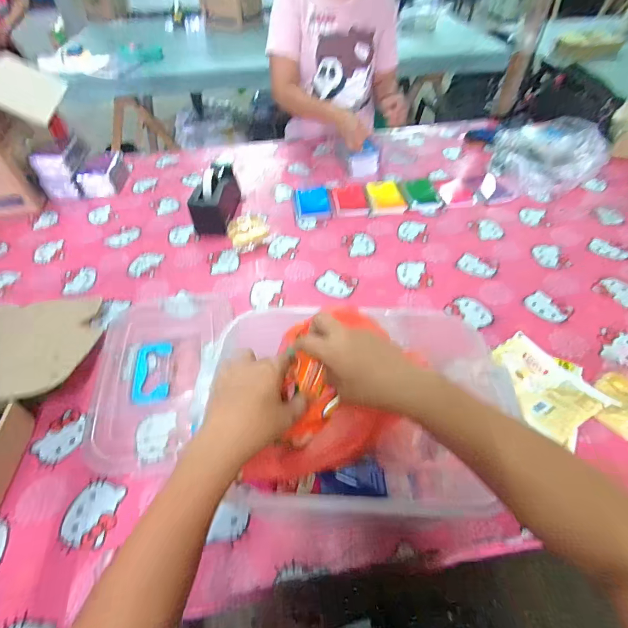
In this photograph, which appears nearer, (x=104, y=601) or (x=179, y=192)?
(x=104, y=601)

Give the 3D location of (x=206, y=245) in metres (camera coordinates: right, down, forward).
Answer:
(-0.258, -0.165, 0.849)

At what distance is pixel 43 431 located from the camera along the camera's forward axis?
1.824 feet

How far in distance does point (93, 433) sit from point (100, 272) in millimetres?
414

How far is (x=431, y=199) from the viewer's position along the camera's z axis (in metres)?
0.990

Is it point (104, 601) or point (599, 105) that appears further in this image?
point (599, 105)

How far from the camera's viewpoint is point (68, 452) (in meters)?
0.538

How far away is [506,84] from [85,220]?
1.442m

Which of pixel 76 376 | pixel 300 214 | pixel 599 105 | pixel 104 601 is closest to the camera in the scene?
pixel 104 601

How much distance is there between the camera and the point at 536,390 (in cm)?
57.9

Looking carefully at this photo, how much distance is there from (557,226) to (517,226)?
0.107m

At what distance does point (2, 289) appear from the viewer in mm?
778

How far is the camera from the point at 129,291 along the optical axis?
756mm

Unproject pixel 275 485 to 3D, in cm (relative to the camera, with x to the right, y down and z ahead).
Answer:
(-5.1, 22.7, 46.7)

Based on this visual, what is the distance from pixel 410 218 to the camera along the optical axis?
90.1cm

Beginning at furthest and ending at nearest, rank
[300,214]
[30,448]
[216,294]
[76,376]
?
[300,214]
[216,294]
[76,376]
[30,448]

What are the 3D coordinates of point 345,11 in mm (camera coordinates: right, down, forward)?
(90, -865, 1019)

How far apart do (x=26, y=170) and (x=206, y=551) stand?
103.0 cm

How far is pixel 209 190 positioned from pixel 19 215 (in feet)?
1.816

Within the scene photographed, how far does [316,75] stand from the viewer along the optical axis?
3.621ft

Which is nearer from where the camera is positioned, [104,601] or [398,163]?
[104,601]

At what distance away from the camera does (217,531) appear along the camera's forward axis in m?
0.466

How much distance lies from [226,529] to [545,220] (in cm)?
99.8
